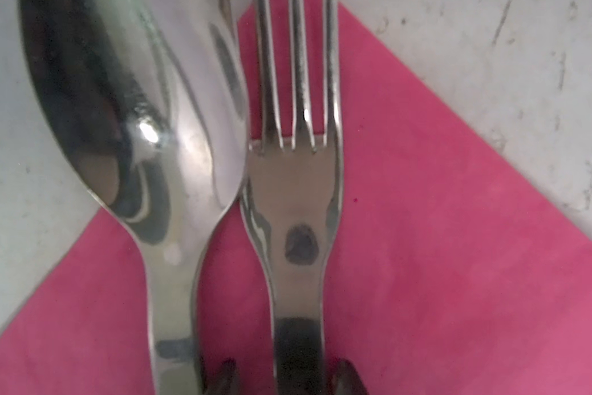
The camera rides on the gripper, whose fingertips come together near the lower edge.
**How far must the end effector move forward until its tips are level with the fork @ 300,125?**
1.7 centimetres

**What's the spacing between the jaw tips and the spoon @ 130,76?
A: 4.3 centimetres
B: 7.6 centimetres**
B

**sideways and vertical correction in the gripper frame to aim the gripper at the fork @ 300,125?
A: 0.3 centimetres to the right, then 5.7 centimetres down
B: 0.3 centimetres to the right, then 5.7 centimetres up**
B

